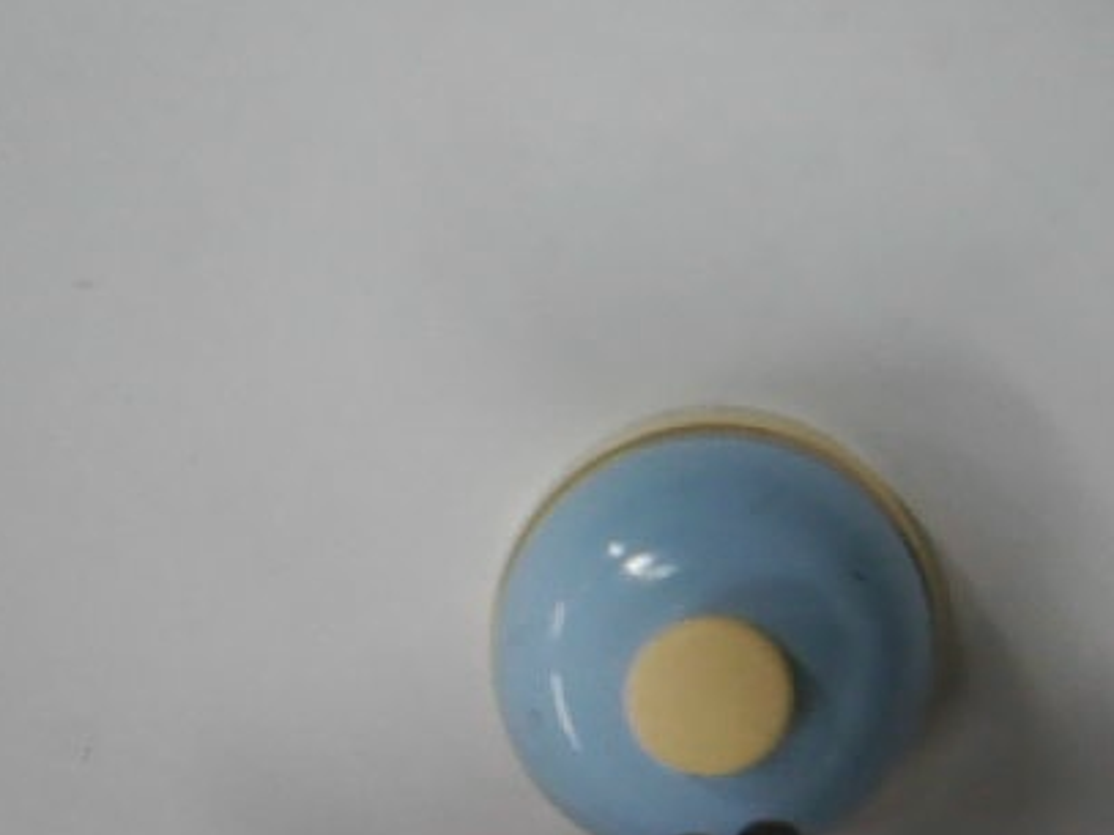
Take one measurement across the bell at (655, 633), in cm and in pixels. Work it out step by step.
Actual size ≈ 5.7 cm
Edge pixels: (496, 633), (940, 633)
Size in the image = 940 - 496 = 444 px
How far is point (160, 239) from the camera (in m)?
0.19
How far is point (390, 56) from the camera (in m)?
0.18
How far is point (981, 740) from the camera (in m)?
0.20
